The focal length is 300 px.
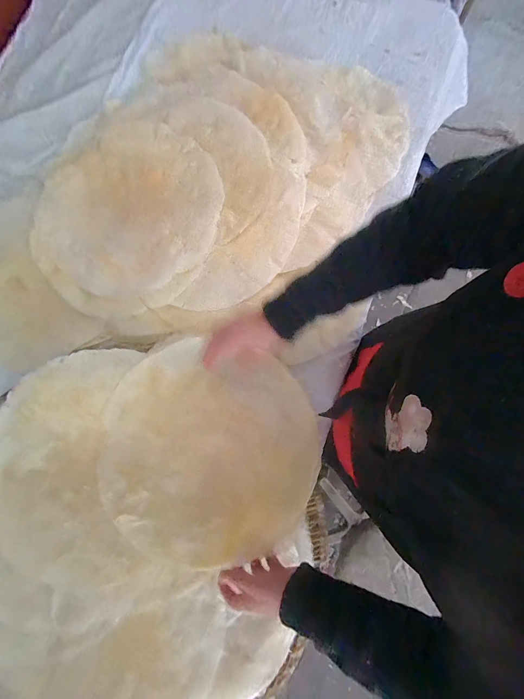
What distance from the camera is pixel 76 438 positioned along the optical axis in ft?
1.700

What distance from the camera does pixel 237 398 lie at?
0.544 metres

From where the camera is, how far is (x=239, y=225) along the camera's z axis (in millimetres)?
581

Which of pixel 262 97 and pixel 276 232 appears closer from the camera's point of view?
pixel 276 232

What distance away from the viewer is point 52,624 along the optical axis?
46.2 cm

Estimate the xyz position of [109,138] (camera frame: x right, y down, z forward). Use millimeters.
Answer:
(-321, -443, 636)

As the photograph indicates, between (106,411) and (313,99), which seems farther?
(313,99)

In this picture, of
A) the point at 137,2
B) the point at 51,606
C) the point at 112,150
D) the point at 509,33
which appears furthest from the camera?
the point at 509,33

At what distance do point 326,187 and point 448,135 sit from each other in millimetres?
1332

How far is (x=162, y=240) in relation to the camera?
0.576 m

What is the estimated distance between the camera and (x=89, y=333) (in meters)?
0.599

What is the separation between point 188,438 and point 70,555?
0.248 meters

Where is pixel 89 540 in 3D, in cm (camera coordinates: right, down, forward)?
(-27.5, 30.5, 48.3)

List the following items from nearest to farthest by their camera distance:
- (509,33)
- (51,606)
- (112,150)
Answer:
(51,606), (112,150), (509,33)

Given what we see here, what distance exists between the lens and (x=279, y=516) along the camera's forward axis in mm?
482

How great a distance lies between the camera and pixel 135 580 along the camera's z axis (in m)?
0.475

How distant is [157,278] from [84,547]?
1.527ft

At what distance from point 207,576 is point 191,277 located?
0.510 meters

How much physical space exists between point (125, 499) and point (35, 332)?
37.7 cm

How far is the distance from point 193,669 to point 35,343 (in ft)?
2.054

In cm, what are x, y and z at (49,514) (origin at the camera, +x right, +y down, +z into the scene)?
(-34.8, 27.0, 49.4)

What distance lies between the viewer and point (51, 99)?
688mm

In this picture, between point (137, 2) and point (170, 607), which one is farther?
point (137, 2)
